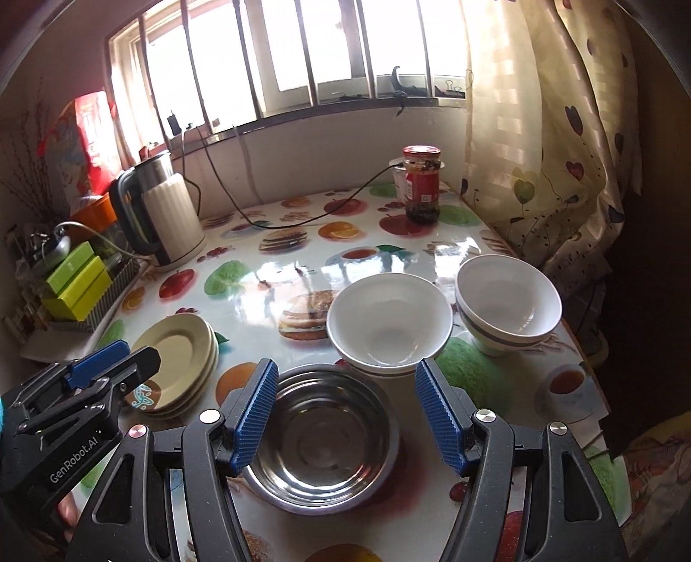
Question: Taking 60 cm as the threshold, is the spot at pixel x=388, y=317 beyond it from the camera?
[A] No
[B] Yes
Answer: [A]

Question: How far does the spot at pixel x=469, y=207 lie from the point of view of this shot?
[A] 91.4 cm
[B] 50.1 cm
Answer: [B]

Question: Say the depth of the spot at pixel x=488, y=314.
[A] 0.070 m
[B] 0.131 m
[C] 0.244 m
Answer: [C]

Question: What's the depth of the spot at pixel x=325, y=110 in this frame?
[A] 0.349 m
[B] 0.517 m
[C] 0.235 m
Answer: [B]

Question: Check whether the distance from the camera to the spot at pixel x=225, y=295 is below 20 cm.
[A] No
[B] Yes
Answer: [A]

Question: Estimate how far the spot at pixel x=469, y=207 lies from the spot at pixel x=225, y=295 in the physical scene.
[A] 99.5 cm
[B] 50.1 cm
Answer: [B]

